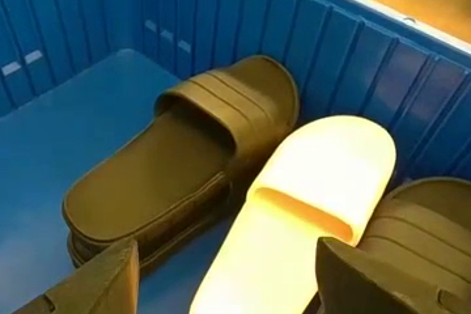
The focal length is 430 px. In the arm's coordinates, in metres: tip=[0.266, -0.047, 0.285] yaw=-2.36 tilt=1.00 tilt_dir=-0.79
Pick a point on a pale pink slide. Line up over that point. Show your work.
Pale pink slide: at (296, 237)
Spot straight below the gripper: below the image
Offset right in the image ≈ 0.072 m
Offset up in the image ≈ 0.123 m
Image right, in the arm's axes = (cos(yaw), sin(yaw)) = (cos(-2.36), sin(-2.36)) = (-0.710, -0.704)
Image up, in the arm's axes = (-sin(yaw), cos(yaw)) = (0.704, -0.710)
Move = offset right · image right + offset up · image up = 0.072 · (-0.710, -0.704) + 0.123 · (0.704, -0.710) = (0.035, -0.138) m
Target = tip + move = (0.266, -0.047) + (0.035, -0.138) = (0.301, -0.185) m
Length of the move = √(0.035² + (-0.138)²) = 0.142 m
Lined up before moving (within 0.02 m)? 0.142 ≥ 0.02, so no
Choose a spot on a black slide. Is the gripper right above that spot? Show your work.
Black slide: at (172, 164)
Spot straight below the gripper: below the image
Offset right in the image ≈ -0.032 m
Offset up in the image ≈ 0.192 m
Image right, in the arm's axes = (cos(yaw), sin(yaw)) = (cos(-2.36), sin(-2.36)) = (-0.710, -0.704)
Image up, in the arm's axes = (-sin(yaw), cos(yaw)) = (0.704, -0.710)
Move = offset right · image right + offset up · image up = -0.032 · (-0.710, -0.704) + 0.192 · (0.704, -0.710) = (0.158, -0.114) m
Target = tip + move = (0.266, -0.047) + (0.158, -0.114) = (0.424, -0.161) m
Length of the move = √(0.158² + (-0.114)²) = 0.195 m
Lined up (within 0.02 m)? 0.195 ≥ 0.02, so no
